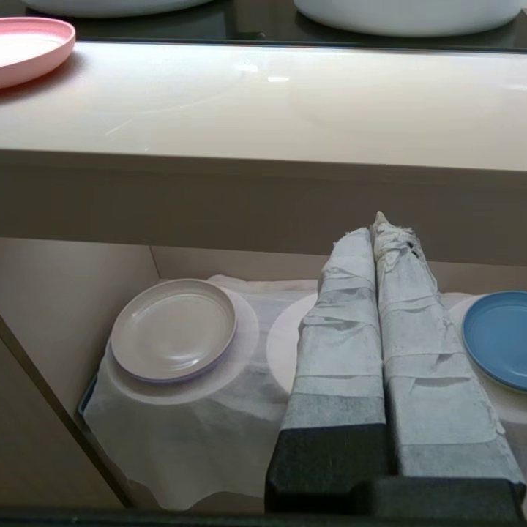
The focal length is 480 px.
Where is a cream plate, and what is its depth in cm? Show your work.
Position in the image: (174, 324)
Endpoints: (113, 351), (234, 310)
Apparent size = √((234 - 113)² + (351 - 310)²) = 128 px
True size ≈ 18.8 cm
Distance from the camera = focal length · true size / apparent size = 480 · 18.8 / 128 = 70.5 cm
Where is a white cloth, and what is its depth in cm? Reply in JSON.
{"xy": [187, 432], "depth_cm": 67.4}
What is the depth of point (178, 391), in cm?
68.1
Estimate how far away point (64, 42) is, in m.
0.473
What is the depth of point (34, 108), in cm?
42.1
